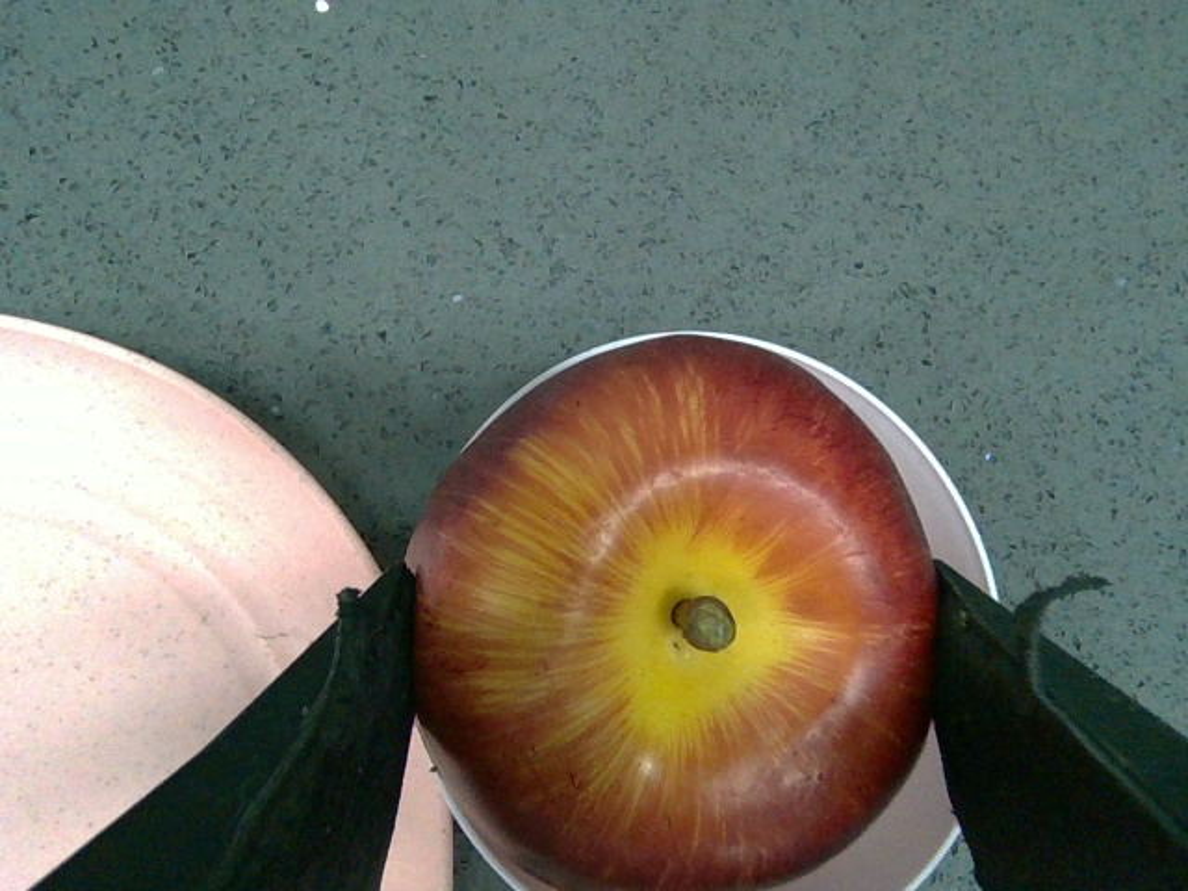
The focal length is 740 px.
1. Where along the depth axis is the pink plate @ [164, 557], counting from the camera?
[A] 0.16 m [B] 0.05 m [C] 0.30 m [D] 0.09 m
[A] 0.16 m
